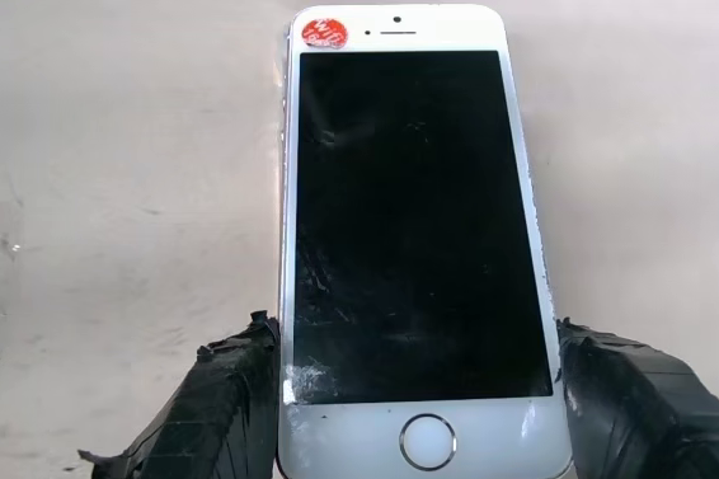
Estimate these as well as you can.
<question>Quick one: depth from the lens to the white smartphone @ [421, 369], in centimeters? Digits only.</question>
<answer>9.9</answer>
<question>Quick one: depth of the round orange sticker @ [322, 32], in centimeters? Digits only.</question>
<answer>12.9</answer>
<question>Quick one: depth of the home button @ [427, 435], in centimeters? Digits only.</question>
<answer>9.4</answer>
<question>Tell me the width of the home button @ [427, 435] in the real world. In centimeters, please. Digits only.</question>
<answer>1.0</answer>
